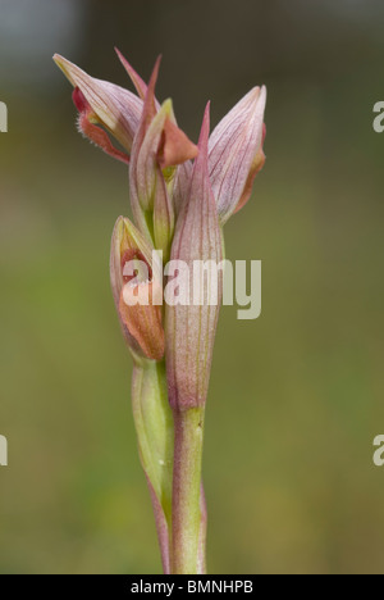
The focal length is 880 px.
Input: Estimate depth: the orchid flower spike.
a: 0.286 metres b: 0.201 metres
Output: b: 0.201 metres
